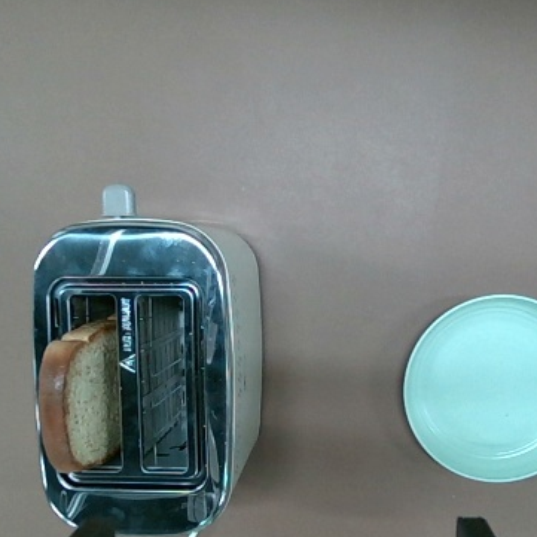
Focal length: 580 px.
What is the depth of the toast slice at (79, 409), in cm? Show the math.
Physical size ≈ 10.2 cm
Edge pixels: (76, 329), (82, 469)
Size in the image = √((82 − 76)² + (469 − 329)²) = 140 px
Distance = focal length × physical size / size in the image = 580 × 10.2 / 140 = 42.3 cm
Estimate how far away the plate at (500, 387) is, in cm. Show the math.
Physical size ≈ 19.7 cm
Edge pixels: (499, 295), (499, 481)
Size in the image = 481 − 295 = 186 px
Distance = focal length × physical size / size in the image = 580 × 19.7 / 186 = 61.4 cm
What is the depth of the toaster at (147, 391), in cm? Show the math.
Physical size ≈ 24.5 cm
Edge pixels: (147, 219), (147, 533)
Size in the image = 533 − 219 = 314 px
Distance = focal length × physical size / size in the image = 580 × 24.5 / 314 = 45.3 cm
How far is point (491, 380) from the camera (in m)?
0.608
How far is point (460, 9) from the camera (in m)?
0.572
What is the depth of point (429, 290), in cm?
60.6
